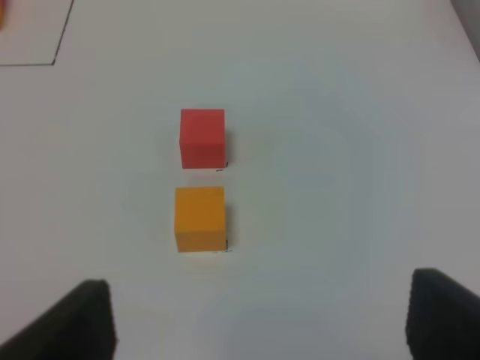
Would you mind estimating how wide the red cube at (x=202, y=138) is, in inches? 1.6 in or so.
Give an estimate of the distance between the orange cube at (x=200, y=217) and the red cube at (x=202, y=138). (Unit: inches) Straight line: 3.2 in.
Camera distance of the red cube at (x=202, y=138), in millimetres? Roughly 411 mm from the viewpoint.
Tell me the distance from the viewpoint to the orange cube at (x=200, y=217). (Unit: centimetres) Close to 36.5 cm.
